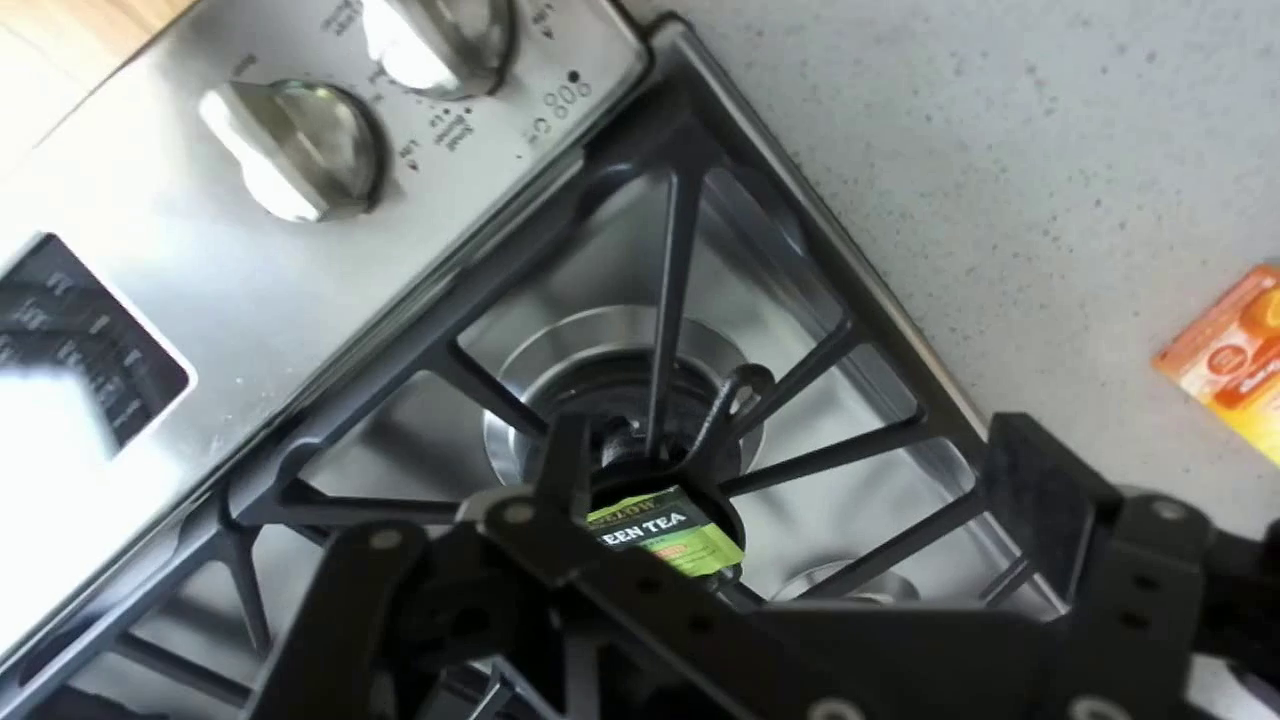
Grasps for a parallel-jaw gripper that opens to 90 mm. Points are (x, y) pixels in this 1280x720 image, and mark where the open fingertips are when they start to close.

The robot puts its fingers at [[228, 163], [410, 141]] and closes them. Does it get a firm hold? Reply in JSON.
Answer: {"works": true}

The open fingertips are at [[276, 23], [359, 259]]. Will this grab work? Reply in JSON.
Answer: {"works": true}

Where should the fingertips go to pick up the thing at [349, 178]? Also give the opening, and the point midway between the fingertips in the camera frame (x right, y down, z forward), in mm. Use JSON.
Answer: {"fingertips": [[284, 44], [341, 245]], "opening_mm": 71, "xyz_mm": [-121, -78, 268]}

